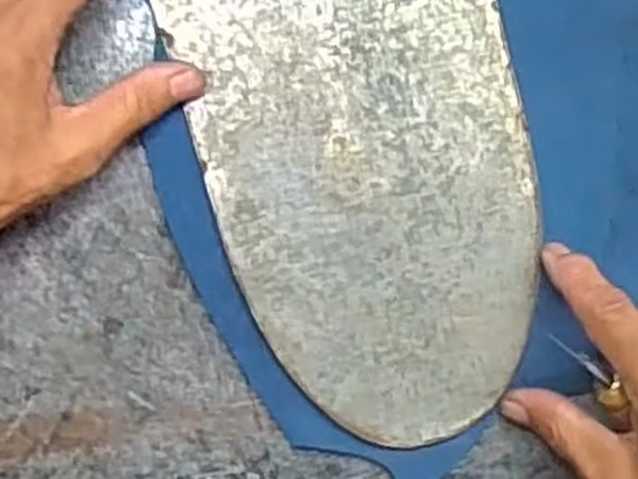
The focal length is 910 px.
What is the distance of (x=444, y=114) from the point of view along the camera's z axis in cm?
39.4

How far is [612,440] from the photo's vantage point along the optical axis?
354 millimetres

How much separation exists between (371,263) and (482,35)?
11.2cm

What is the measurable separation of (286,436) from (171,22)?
0.603 feet

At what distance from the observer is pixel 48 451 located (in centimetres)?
39.2

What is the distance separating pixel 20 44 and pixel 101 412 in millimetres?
156

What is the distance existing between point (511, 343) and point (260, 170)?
132mm

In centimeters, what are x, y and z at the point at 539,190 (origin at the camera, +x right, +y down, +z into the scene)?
(9.8, -2.2, 39.9)

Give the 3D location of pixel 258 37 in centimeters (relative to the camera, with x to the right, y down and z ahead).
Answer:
(-2.6, -8.7, 39.0)

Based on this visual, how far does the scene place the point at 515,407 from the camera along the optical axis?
1.273ft

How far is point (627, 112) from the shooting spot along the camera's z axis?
1.315ft

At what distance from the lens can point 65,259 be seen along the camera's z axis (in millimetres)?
392

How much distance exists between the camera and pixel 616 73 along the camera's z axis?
1.314 feet

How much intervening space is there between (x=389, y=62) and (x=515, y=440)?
0.175 m

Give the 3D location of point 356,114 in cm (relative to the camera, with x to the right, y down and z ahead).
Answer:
(1.6, -5.4, 39.2)

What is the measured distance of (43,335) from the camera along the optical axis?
0.393 meters

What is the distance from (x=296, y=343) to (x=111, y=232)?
0.302 ft

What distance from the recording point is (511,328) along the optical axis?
1.301 feet
